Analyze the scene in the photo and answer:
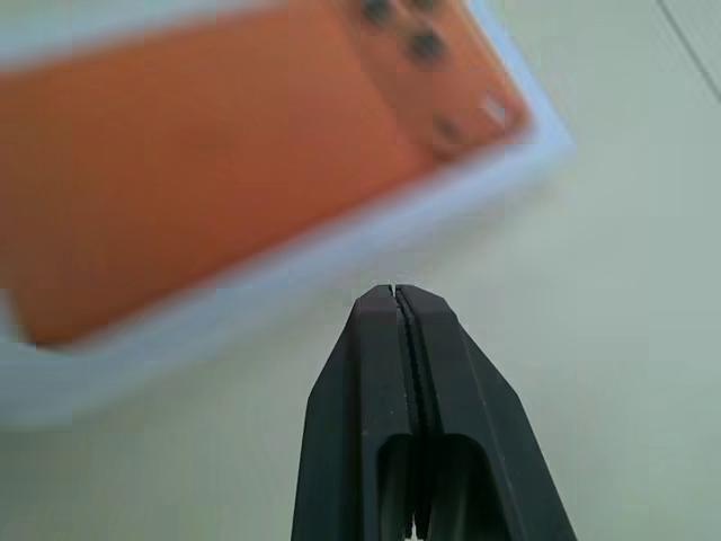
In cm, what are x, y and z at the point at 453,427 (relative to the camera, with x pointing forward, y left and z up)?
(5.8, -1.3, -2.1)

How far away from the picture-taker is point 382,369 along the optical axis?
6.6cm

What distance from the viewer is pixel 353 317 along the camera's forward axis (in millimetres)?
78

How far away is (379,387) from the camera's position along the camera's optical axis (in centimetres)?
6.3

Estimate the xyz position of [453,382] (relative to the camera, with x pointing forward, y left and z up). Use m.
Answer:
(0.064, -0.014, -0.016)

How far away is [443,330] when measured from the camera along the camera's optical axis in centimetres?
7.3

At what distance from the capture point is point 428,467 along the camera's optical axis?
62mm

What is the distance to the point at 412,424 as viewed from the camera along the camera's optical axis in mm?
60

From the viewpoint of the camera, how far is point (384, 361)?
67mm

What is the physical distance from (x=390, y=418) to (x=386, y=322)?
0.019 meters

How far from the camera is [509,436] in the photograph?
6.1 cm

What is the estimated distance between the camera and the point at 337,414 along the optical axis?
0.064m

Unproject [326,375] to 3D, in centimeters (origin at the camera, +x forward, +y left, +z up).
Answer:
(7.1, 0.5, -1.7)
